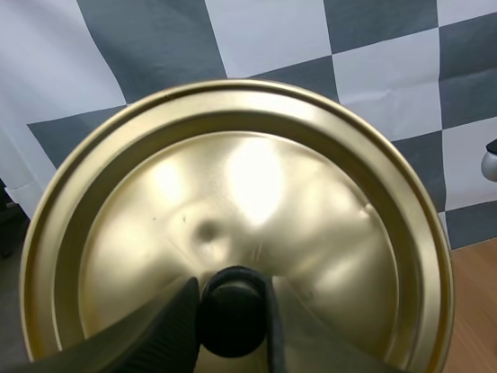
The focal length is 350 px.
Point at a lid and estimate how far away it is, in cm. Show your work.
Pixel: (211, 176)
Opposite edges: (36, 211), (445, 243)
Apparent size = sqrt((445 - 36)^2 + (243 - 211)^2) = 410 px
Actual size: about 16.6 cm
Depth = focal length * actual size / apparent size = 350 * 16.6 / 410 = 14.2 cm
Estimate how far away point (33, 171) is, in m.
0.545
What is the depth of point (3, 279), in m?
2.326
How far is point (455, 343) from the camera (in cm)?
50.3
